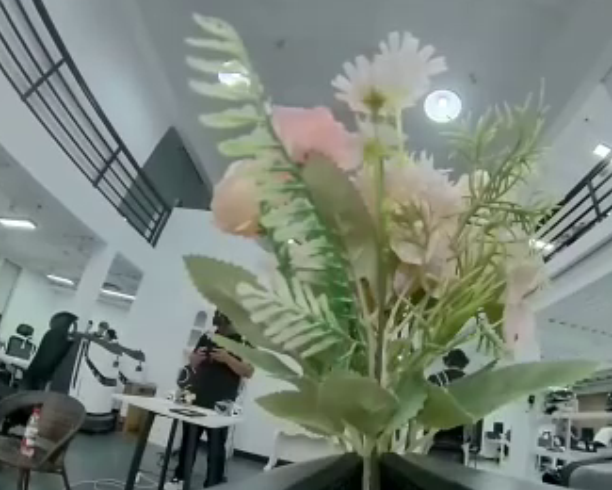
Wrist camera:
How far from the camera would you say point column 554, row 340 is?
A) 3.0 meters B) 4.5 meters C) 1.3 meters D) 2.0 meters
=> A
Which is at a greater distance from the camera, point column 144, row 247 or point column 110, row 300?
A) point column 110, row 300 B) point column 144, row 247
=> A
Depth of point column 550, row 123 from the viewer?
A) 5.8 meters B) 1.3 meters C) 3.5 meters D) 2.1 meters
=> C
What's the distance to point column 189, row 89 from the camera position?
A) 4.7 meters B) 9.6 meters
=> A
